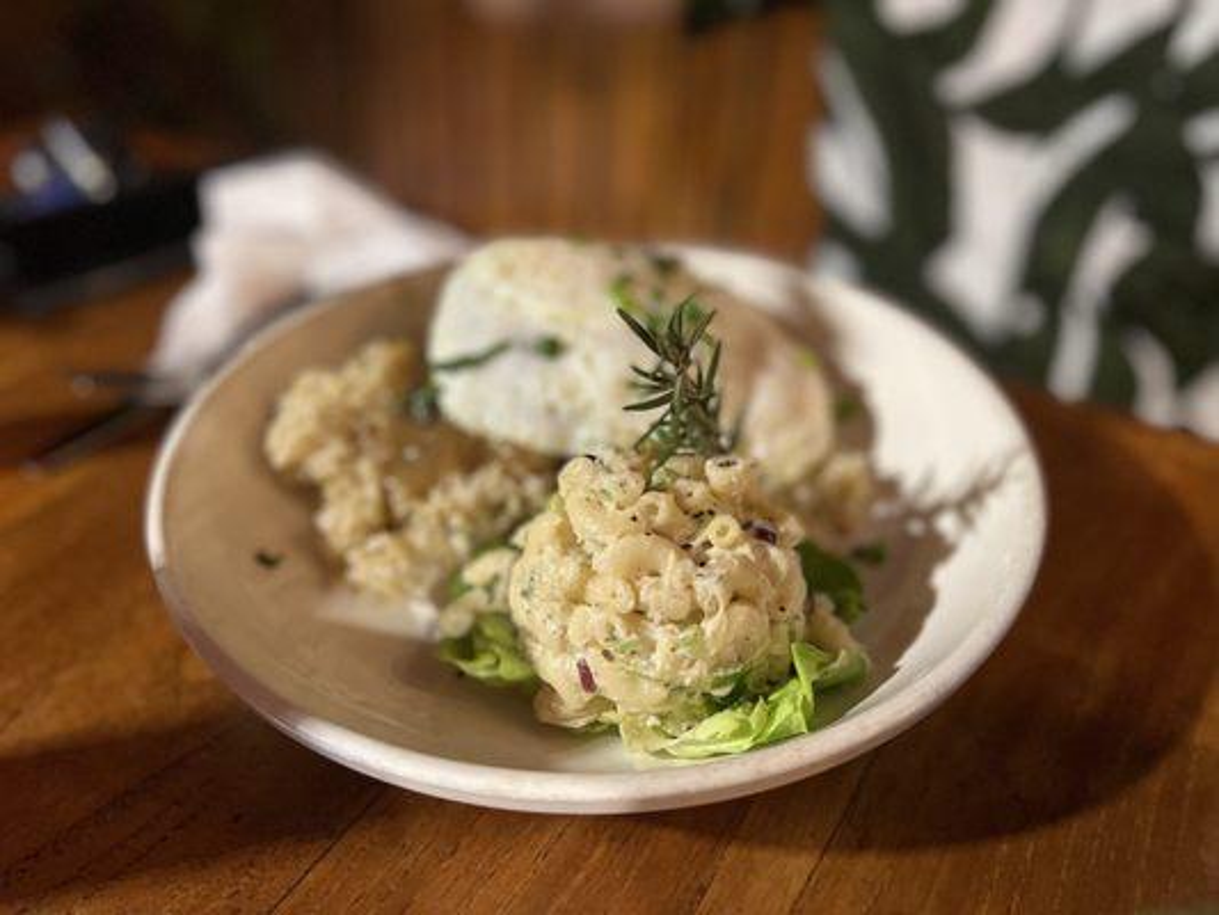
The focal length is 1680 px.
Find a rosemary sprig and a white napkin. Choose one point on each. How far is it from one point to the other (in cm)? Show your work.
Rosemary sprig: pixel (678, 385), depth ~ 43.5 cm
White napkin: pixel (284, 250), depth ~ 69.2 cm
Offset in the image plane ~ 16.6 cm
Depth offset = 69.2 - 43.5 = 25.7 cm
Straight-line distance = sqrt(offset in the image plane**2 + depth offset**2) = sqrt(16.6**2 + 25.7**2) = 30.6 cm
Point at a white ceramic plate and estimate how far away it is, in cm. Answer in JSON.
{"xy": [497, 737], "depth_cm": 43.8}
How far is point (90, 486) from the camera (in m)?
0.537
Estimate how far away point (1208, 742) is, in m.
0.454
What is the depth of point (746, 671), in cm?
41.9
